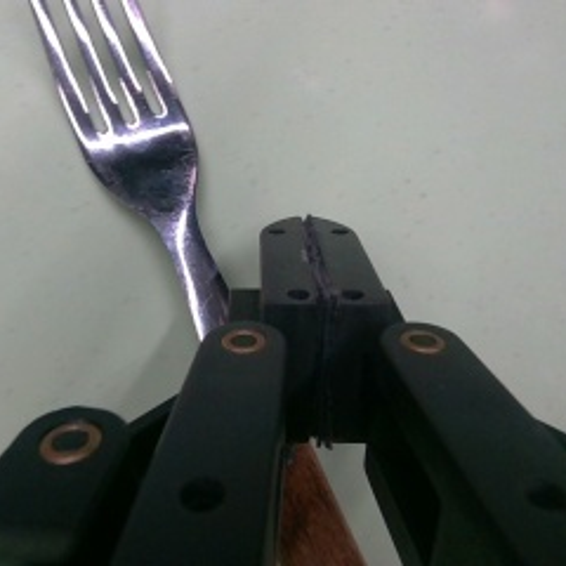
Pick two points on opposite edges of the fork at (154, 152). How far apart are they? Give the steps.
Actual size: about 2.3 cm
Edges: (98, 177), (193, 136)
Size in the image = sqrt((193 - 98)^2 + (177 - 136)^2) = 103 px
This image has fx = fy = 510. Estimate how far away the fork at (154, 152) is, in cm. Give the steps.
Distance from the camera = focal length * actual size / size in the image = 510 * 2.3 / 103 = 11.4 cm
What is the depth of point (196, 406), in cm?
6.2
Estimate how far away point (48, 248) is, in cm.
10.7
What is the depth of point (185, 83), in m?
0.12
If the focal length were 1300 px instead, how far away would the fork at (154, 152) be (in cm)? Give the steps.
Distance from the camera = focal length * actual size / size in the image = 1300 * 2.3 / 103 = 29.0 cm
